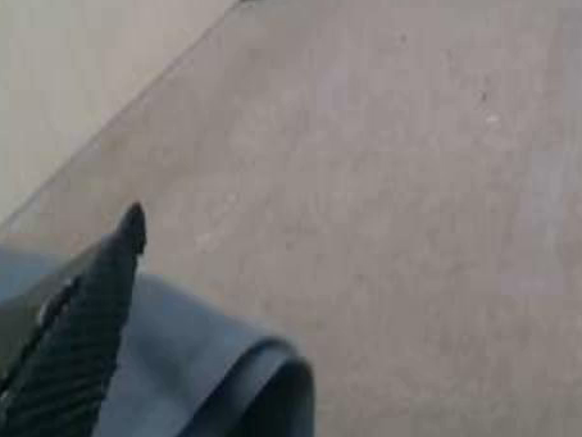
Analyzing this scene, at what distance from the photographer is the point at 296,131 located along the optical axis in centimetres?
97.4

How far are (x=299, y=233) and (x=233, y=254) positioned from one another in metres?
0.086

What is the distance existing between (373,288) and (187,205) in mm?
357

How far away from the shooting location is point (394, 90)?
3.139 ft

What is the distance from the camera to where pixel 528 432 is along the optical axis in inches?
19.10

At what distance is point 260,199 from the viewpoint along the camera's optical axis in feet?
2.855

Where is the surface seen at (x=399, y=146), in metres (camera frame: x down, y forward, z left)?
(-0.073, 0.841, -0.148)

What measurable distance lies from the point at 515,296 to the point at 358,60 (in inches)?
22.10

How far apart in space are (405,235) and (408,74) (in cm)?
33.5

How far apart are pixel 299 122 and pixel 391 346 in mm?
450

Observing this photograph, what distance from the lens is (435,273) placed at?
0.648 metres

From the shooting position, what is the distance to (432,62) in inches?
38.73

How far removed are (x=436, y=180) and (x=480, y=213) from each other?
0.277ft

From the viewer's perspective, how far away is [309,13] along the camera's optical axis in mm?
1311

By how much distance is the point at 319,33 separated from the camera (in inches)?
47.70

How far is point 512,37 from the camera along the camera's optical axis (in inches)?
37.48

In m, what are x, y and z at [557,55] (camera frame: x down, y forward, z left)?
(-0.176, 0.871, -0.385)

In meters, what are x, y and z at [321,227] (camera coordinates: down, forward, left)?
(0.009, 0.773, -0.039)
